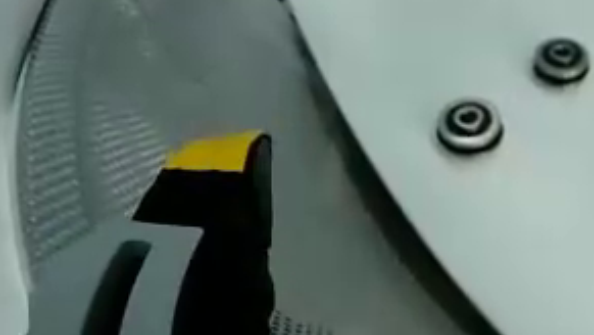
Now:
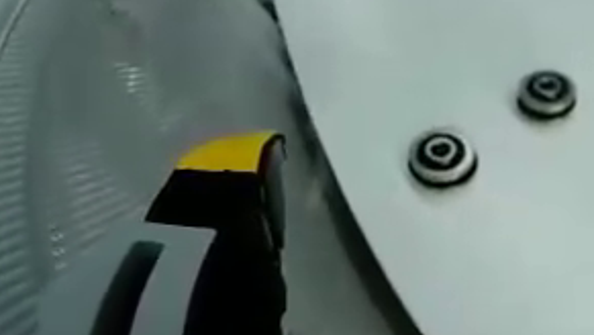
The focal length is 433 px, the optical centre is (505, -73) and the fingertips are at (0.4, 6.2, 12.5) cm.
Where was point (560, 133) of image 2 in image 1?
[576, 98]
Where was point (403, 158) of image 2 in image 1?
[431, 126]
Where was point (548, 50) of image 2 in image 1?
[556, 21]
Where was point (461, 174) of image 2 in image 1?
[488, 140]
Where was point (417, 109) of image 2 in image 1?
[438, 81]
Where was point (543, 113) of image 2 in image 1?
[559, 78]
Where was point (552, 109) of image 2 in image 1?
[567, 74]
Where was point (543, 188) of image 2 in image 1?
[566, 150]
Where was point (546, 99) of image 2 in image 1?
[561, 65]
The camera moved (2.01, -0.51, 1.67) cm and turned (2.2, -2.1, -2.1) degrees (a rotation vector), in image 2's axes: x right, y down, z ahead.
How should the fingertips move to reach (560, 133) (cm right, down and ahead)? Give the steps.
Same point in image 1: (576, 98)
Lens distortion: large, but it has little effect on this depth
Corrected for the turn = (576, 98) rotated by (-2.2, 2.1, 2.1) degrees = (587, 122)
Disparity in x = 587 - 560 = 27 px
Pixels from centre = 587 - 505 = 82 px
Depth = (focal length * move right - pixels from centre * move ahead) / disparity = (433 * 2.01 - 82 * 1.67) / 27 = (870.33 - 136.94) / 27 = 733.39 / 27 = 27.2 cm
Right of the camera: about 3.7 cm
Down from the camera: about 14.2 cm
From the fingertips = (right, down, depth) - fingertips = (3.7, 14.2, 27.2) - (0.4, 6.2, 12.5) = (3.3, 8.0, 14.7) cm
Between the fingers? no
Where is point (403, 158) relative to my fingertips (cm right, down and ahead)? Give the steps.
Same point in image 1: (431, 126)
Lens distortion: too large to triangulate
Depth by eye: about 25.5 cm
Right of the camera: about -6.9 cm
Down from the camera: about 15.4 cm
From the fingertips = (right, down, depth) - fingertips = (-6.9, 15.4, 25.5) - (0.4, 6.2, 12.5) = (-7.3, 9.2, 13.0) cm
Between the fingers? no
